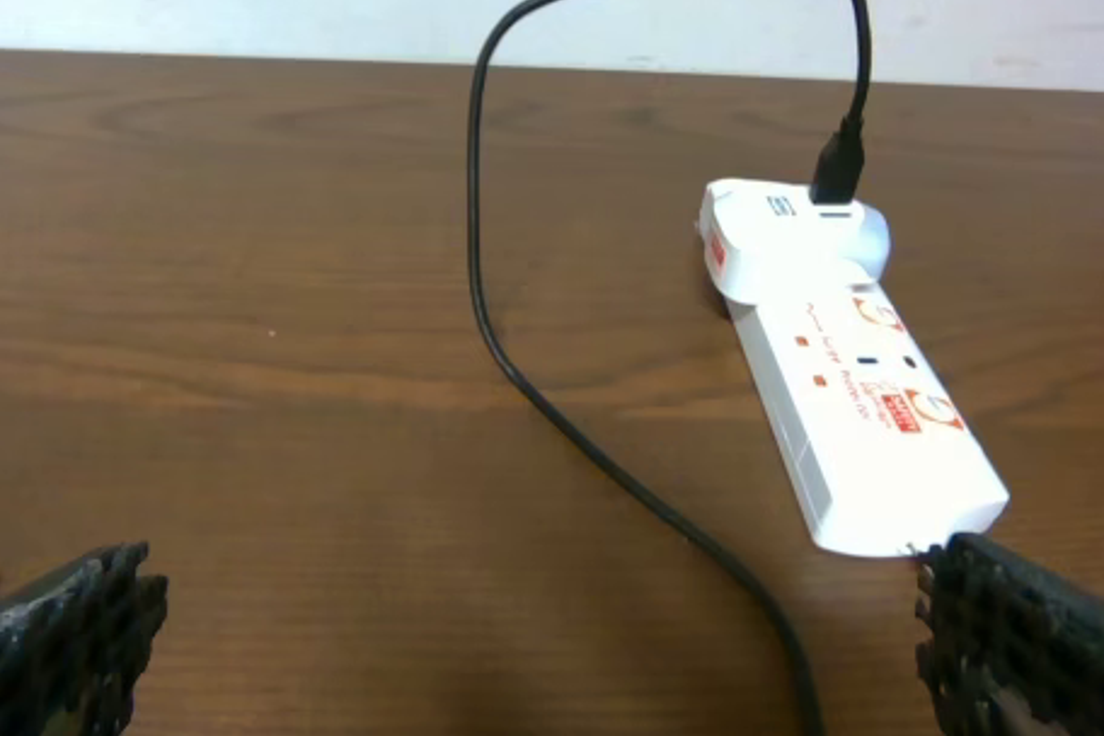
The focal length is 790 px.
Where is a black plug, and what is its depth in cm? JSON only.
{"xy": [836, 175], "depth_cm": 30.7}
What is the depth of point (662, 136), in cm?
47.5
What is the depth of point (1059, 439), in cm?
30.0
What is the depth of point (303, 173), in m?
0.435
